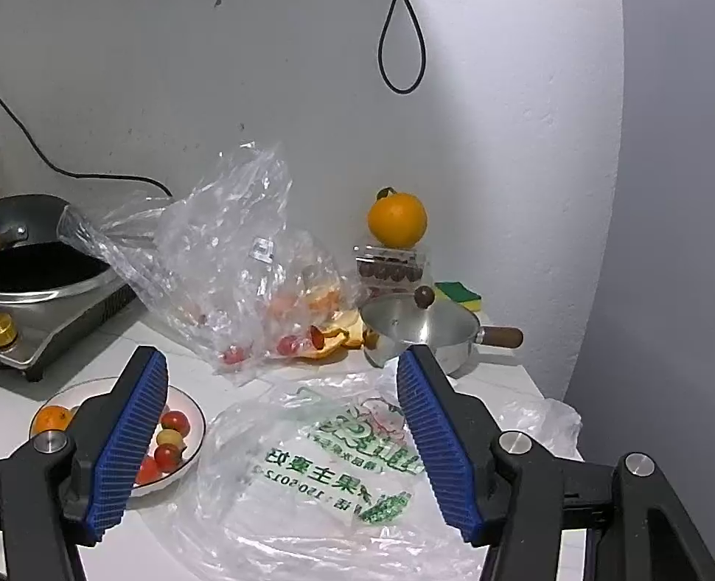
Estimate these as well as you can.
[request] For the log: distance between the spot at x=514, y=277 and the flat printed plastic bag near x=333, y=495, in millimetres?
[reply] I get 645 mm.
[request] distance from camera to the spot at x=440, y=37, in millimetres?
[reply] About 729 mm.
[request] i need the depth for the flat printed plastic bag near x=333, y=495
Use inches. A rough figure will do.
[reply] Roughly 15 in.
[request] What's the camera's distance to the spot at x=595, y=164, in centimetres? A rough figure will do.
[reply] The camera is 82 cm from the spot at x=595, y=164.
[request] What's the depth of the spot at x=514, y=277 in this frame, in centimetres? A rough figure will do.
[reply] The camera is 90 cm from the spot at x=514, y=277.
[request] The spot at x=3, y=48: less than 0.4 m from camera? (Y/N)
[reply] N
